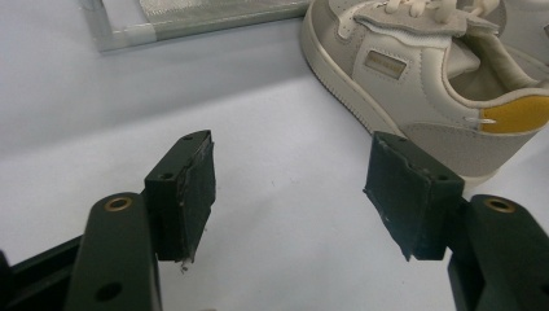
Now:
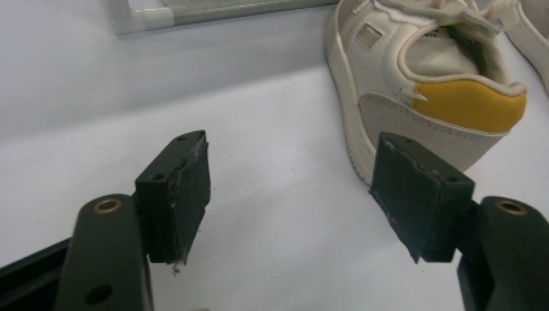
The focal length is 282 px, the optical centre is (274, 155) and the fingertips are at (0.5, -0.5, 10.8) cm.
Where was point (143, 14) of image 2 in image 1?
[124, 32]
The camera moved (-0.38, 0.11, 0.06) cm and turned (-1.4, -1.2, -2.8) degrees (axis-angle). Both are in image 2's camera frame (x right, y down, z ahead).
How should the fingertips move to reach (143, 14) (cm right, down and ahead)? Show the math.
Same point in image 1: (124, 32)
Lens distortion: small
Without the rotation = (124, 32) rotated by (1.4, 1.2, 2.8) degrees = (136, 18)
Parallax in x = 136 − 143 = -7 px, too small to triangulate
Depth by eye ≈ 17.0 cm
Right of the camera = (x − centre x) × depth / focal length = (143 − 274) × 17.0 / 282 = -7.9 cm
Down from the camera = (y − centre y) × depth / focal length = (14 − 155) × 17.0 / 282 = -8.5 cm
Offset = (right, down, depth) − fingertips = (-7.9, -8.5, 17.0) − (0.5, -0.5, 10.8) = (-8.4, -8.0, 6.2) cm
Would closing now pinch that exact spot? no
